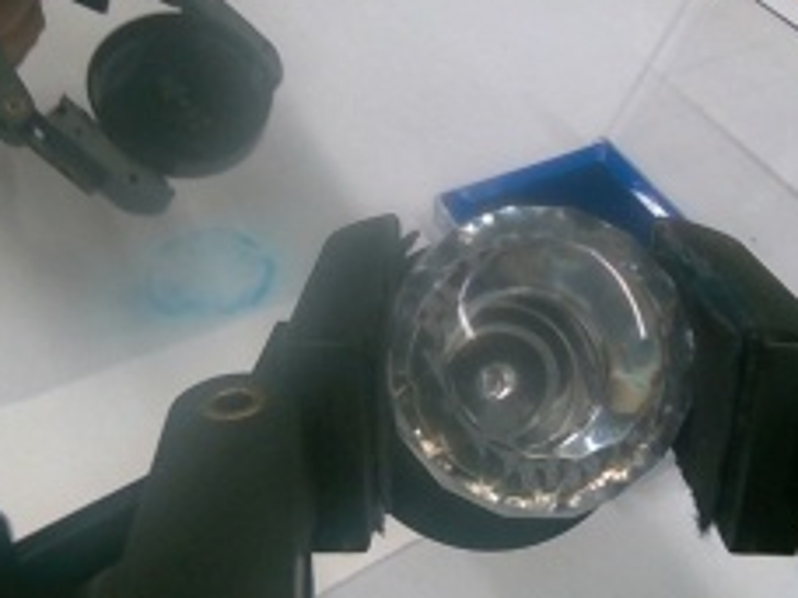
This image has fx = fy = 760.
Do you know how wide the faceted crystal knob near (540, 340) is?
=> 0.033 metres
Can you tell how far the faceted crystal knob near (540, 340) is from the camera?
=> 0.086 metres
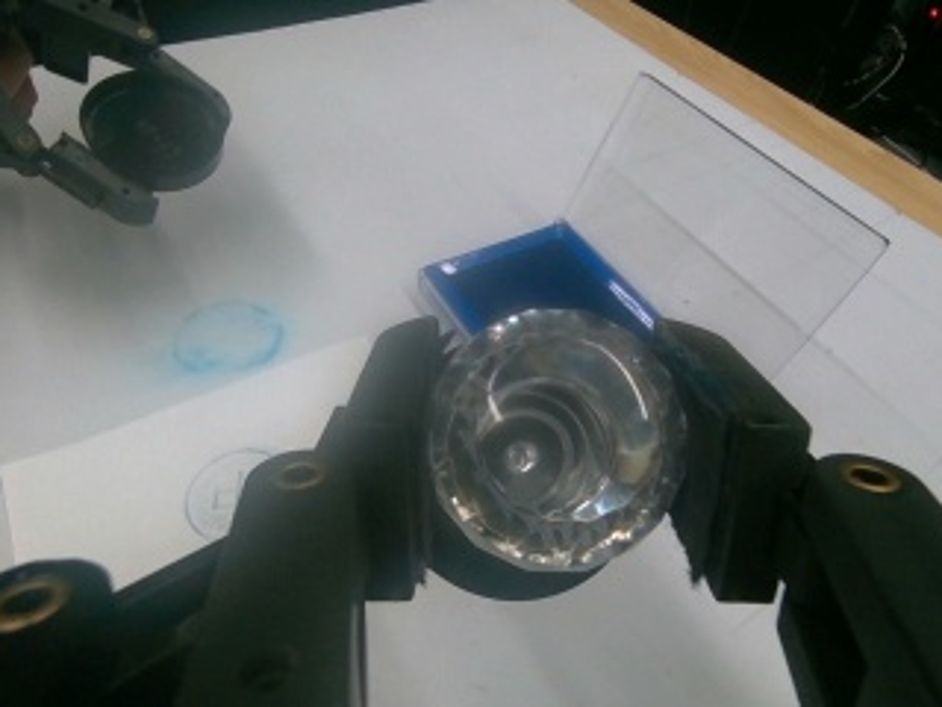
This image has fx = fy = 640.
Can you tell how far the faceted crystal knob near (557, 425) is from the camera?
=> 0.086 metres
